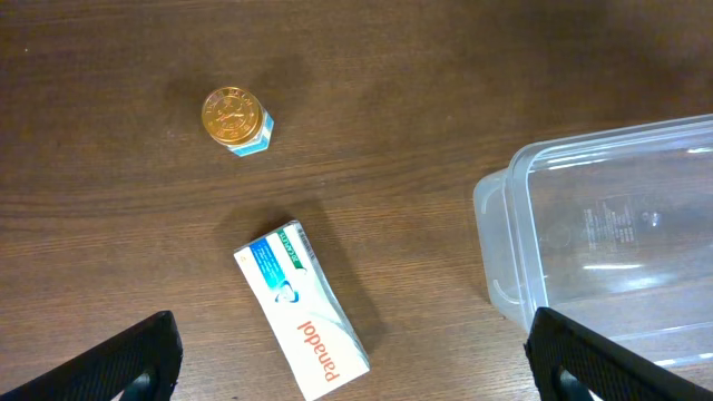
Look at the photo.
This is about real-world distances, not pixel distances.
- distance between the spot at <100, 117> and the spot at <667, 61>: 478 mm
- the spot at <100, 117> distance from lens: 290 mm
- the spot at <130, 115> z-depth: 291 mm
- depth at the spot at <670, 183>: 302 mm
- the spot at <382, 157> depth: 295 mm
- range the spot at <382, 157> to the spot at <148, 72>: 203 mm
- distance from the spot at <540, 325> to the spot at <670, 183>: 308 mm
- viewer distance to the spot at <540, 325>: 89 mm
